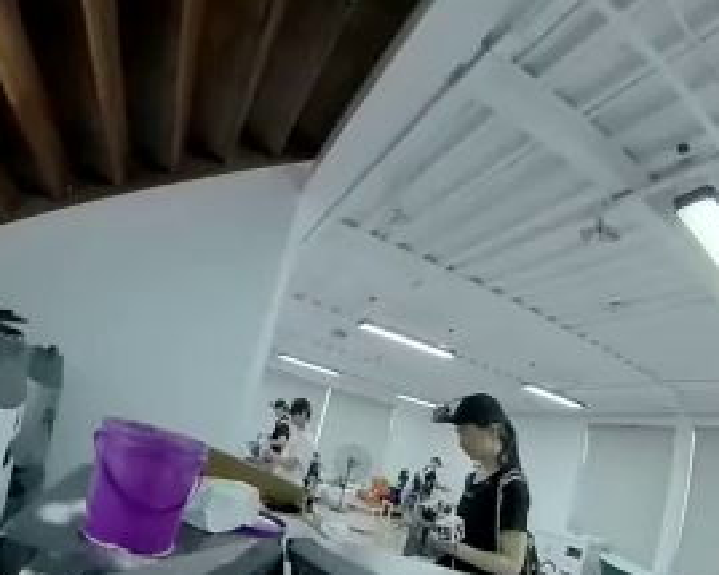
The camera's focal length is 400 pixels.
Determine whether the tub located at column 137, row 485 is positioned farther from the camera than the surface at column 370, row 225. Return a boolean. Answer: false
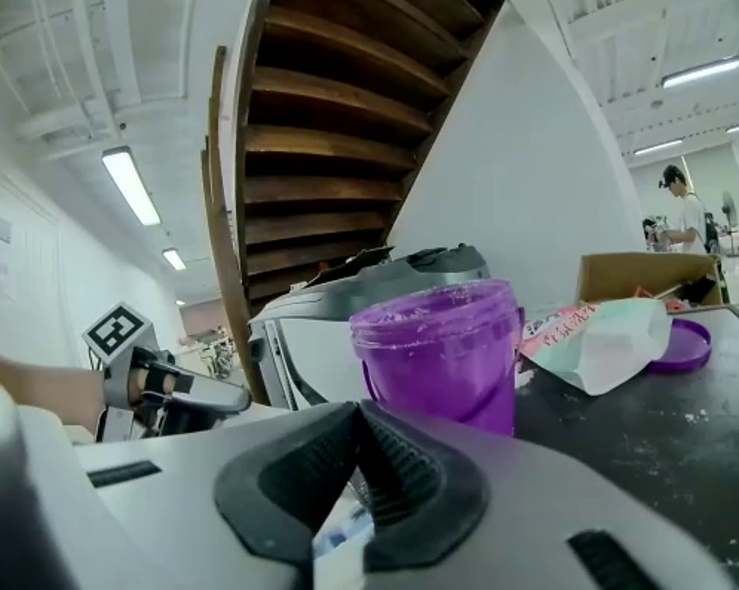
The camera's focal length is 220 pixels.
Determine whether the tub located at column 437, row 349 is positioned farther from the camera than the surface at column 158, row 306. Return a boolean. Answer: false
